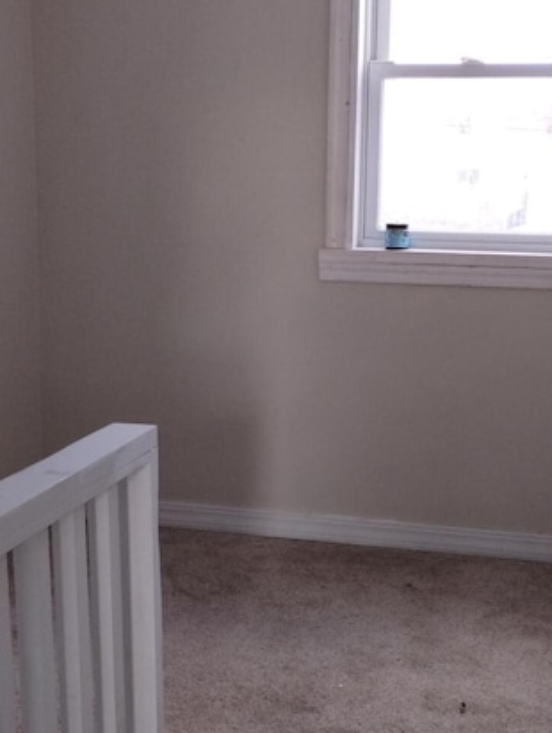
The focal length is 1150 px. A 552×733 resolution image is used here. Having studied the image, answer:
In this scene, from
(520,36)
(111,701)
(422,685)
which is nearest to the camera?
(111,701)

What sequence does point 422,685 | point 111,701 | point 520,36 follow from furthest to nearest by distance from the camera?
1. point 520,36
2. point 422,685
3. point 111,701

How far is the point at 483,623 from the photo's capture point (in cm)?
311

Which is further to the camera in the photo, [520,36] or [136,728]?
[520,36]

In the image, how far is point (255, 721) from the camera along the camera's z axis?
2522 millimetres

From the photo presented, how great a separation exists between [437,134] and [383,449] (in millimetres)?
999

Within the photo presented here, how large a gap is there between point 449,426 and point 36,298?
4.80 ft

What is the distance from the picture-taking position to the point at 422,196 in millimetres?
3699

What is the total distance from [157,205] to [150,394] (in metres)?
0.62

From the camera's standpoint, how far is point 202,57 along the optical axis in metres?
3.72

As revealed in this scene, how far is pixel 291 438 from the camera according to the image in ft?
12.5

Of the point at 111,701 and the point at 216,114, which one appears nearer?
the point at 111,701

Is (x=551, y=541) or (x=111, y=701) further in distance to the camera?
(x=551, y=541)

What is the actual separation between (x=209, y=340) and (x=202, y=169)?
55cm

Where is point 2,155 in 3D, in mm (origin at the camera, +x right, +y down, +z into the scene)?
(-860, -658, 3739)

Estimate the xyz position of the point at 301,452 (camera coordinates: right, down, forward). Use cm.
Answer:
(9, 29, 381)

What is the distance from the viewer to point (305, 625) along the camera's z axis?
3.08m

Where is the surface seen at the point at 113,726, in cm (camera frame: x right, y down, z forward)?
(-28, 61, 193)

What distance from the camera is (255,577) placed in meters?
3.45

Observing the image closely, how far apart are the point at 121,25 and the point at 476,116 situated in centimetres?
115

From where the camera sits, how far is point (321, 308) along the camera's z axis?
12.2 feet

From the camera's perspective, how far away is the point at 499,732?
2.48m

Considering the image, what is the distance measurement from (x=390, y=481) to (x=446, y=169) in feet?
3.28
